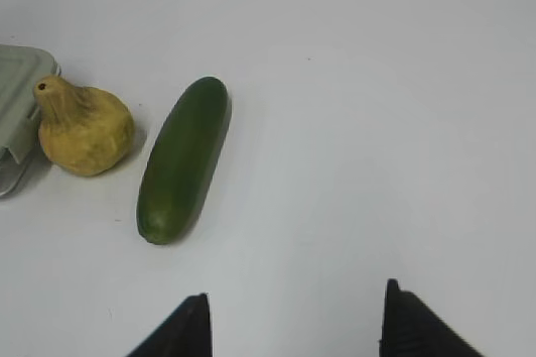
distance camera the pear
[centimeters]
roughly 39.3 centimeters

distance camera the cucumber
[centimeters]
roughly 40.2 centimeters

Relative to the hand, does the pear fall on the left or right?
left

